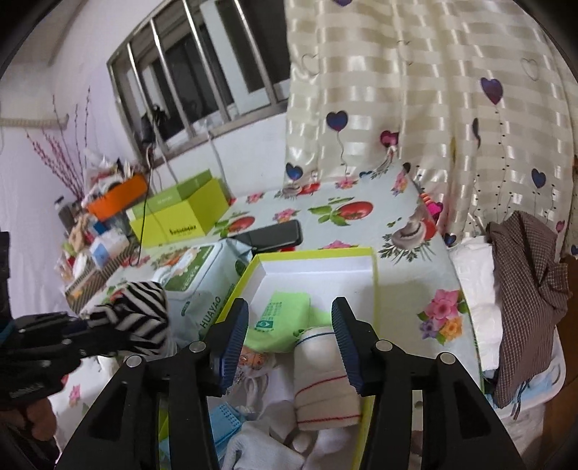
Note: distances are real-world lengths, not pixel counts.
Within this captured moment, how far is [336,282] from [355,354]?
0.183 meters

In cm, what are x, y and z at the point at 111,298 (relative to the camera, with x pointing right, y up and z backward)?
(-42.5, -12.5, -39.9)

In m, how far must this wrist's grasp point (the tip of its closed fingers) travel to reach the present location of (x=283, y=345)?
0.053

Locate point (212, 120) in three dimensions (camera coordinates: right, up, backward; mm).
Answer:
(-228, 378, -566)

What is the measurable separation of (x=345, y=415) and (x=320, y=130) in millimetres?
455

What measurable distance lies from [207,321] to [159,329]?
0.099m

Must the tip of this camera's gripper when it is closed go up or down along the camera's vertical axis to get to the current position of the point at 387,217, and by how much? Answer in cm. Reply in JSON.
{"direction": "up", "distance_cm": 8.2}

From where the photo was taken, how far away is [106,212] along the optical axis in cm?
57.7

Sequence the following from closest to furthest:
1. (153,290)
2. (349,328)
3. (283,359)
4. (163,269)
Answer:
(349,328) < (153,290) < (283,359) < (163,269)

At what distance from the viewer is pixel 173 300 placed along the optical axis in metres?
0.221

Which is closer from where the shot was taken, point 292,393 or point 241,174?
point 292,393

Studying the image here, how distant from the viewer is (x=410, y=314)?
0.187 meters

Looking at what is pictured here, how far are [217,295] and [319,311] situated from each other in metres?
0.115

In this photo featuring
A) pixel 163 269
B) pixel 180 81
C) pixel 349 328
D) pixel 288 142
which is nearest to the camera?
pixel 349 328

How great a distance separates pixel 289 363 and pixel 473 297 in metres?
0.375

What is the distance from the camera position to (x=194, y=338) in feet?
0.653

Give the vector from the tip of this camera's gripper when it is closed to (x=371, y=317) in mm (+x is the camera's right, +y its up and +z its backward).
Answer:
(81, -35, -73)

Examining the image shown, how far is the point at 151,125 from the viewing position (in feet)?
1.938

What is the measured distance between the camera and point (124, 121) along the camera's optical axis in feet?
1.854

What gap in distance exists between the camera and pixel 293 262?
11.15 inches

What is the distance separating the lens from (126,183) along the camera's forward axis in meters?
0.604

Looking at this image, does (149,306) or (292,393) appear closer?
(149,306)

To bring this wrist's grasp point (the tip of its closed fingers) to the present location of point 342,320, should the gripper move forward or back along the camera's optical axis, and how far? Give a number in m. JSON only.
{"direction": "back", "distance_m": 0.031}

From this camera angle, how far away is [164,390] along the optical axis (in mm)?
62

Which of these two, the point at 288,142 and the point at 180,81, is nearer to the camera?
the point at 288,142

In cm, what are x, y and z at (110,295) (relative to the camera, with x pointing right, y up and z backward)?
(-44.5, -12.4, -41.1)

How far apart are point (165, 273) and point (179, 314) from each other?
0.449 ft
